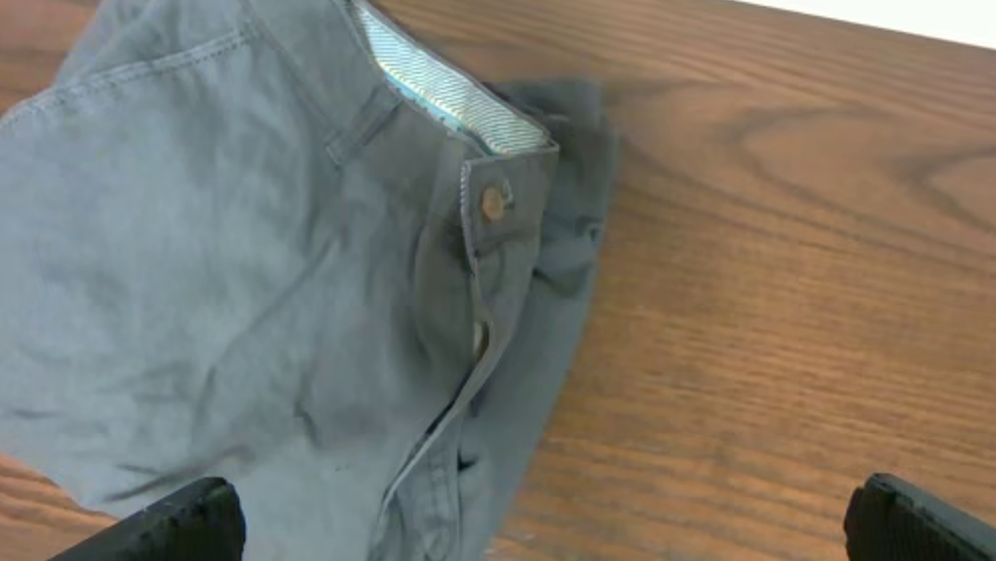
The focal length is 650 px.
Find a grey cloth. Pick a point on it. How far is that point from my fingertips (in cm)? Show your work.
Where the fingertips would meet: at (541, 512), depth ≈ 9.5 cm
Grey cloth: at (252, 262), depth ≈ 28.3 cm
Ahead = object depth - fingertip depth = 28.3 - 9.5 = 18.8 cm
Right of the fingertips ≈ -12.9 cm
Down from the fingertips ≈ -4.3 cm
Total distance = √(ahead² + right² + down²) = √(18.8² + (-12.9)² + (-4.3)²) = 23.2 cm
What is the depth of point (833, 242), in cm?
36.2
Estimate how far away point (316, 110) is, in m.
0.304
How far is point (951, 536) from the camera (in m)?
0.075
